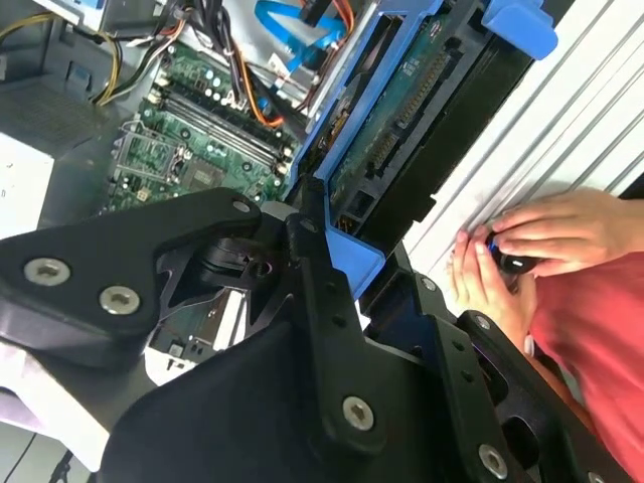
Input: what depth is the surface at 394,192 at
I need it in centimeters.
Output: 12.1 cm
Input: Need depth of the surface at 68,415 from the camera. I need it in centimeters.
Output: 6.2 cm
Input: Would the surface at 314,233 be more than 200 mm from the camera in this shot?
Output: No
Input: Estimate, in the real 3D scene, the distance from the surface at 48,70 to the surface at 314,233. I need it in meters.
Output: 0.449 m
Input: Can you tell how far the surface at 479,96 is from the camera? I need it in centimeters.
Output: 10.7 cm
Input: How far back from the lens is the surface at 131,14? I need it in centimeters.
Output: 29.0 cm
